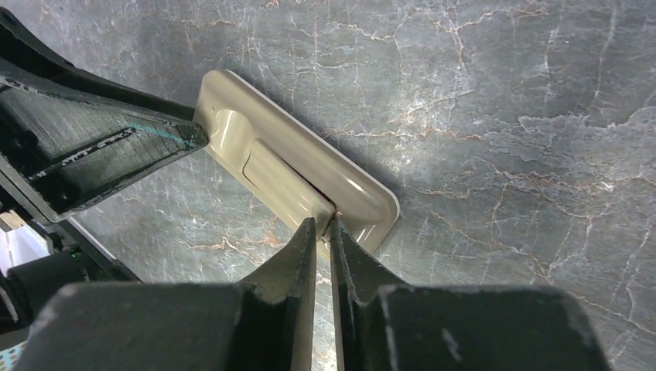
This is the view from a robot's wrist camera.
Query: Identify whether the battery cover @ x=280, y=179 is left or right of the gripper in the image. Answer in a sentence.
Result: From the hand's current position, the battery cover @ x=280, y=179 is to the left.
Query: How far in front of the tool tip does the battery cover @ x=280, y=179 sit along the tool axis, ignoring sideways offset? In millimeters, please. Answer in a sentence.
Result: The battery cover @ x=280, y=179 lies ahead of the gripper tips, along the gripper axis, by 24 mm.
